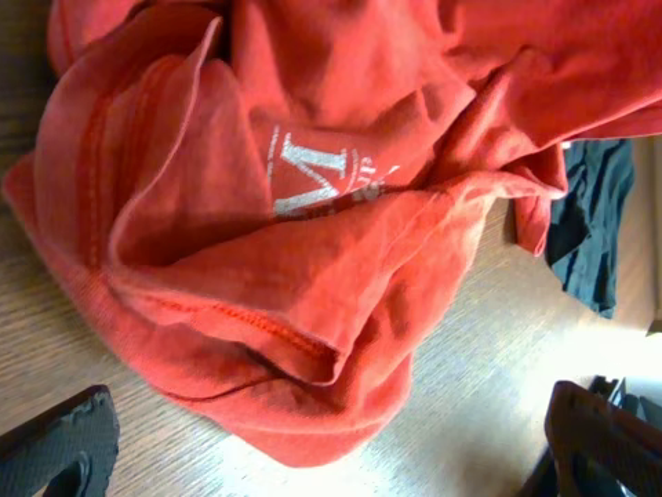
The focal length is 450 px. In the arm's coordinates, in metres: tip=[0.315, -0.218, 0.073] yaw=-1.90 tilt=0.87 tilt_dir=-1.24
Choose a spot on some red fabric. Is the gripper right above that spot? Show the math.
Red fabric: pixel (288, 140)
Going straight down, the gripper lands at: (200, 361)
Offset right in the picture ~ 0.022 m
Offset up in the picture ~ 0.071 m
Picture right, in the arm's axes = (cos(yaw), sin(yaw)) = (cos(-1.90), sin(-1.90)) = (-0.323, -0.946)
Picture up, in the arm's axes = (-sin(yaw), cos(yaw)) = (0.946, -0.323)
Move = offset right * picture right + offset up * picture up = 0.022 * (-0.323, -0.946) + 0.071 * (0.946, -0.323) = (0.060, -0.044) m
Goal = tip + move = (0.315, -0.218) + (0.060, -0.044) = (0.375, -0.262) m
Length of the move = sqrt(0.060**2 + (-0.044)**2) = 0.074 m
Lined up (within 0.02 m)? 0.074 >= 0.02, so no
